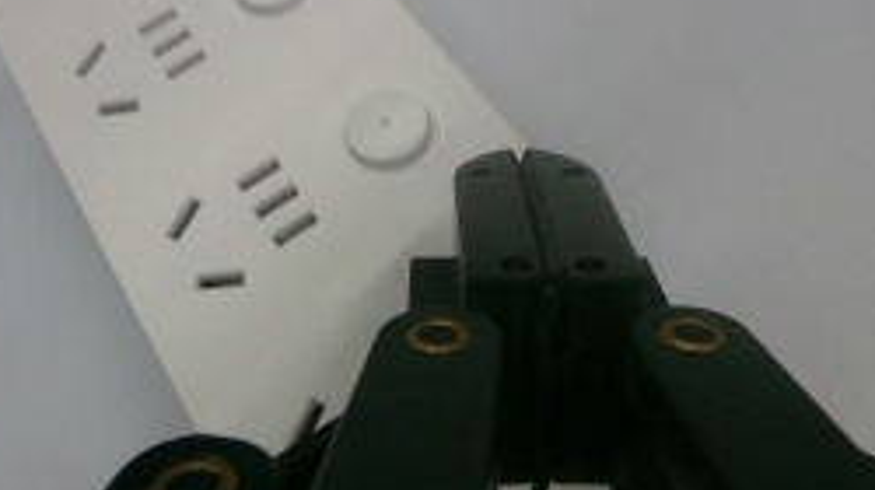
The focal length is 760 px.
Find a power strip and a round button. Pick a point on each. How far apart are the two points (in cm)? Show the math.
Power strip: at (260, 117), depth ≈ 13.1 cm
Round button: at (390, 127), depth ≈ 12.5 cm
Offset in the image plane ≈ 2.3 cm
Depth offset = 13.1 − 12.5 = 0.6 cm
Straight-line distance = √(offset in the image plane² + depth offset²) = √(2.3² + 0.6²) = 2.4 cm
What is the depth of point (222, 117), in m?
0.13
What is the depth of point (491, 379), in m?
0.07
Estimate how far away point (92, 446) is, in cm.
14.3
